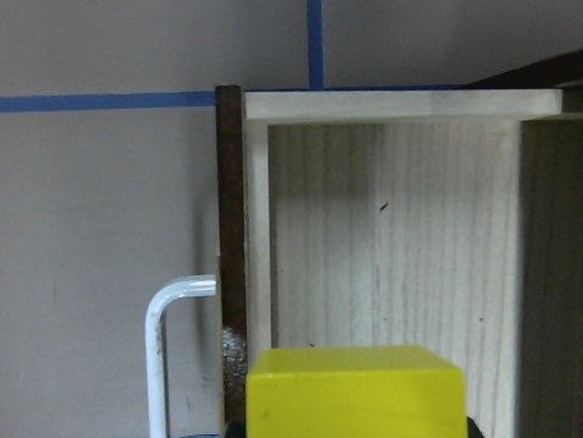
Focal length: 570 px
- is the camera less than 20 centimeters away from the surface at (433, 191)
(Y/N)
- N
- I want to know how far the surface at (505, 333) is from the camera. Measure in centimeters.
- Approximately 29.6 centimeters
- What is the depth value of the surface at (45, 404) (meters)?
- Approximately 0.390 meters
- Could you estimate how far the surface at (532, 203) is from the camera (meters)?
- Approximately 0.291 meters
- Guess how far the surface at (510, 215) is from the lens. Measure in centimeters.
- Approximately 29.1 centimeters
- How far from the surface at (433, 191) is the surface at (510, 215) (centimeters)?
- Approximately 4.3 centimeters
